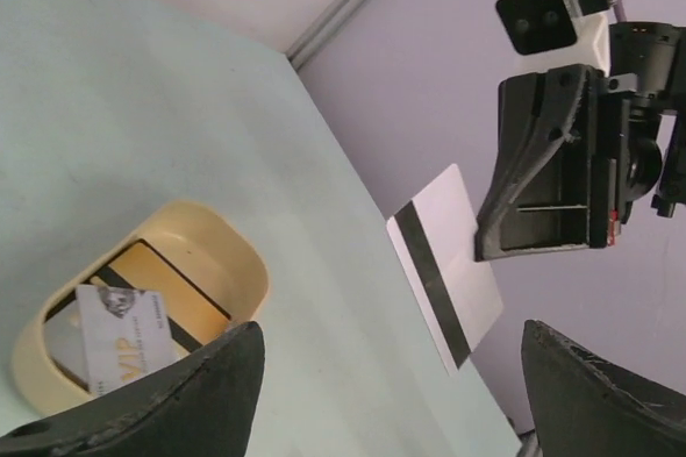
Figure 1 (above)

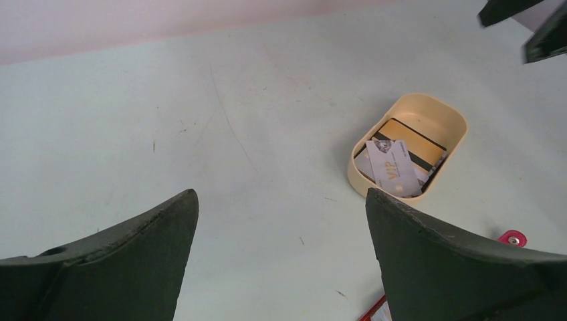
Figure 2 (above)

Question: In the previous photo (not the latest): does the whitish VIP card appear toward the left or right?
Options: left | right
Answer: left

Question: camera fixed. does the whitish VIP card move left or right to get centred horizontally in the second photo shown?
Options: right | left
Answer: left

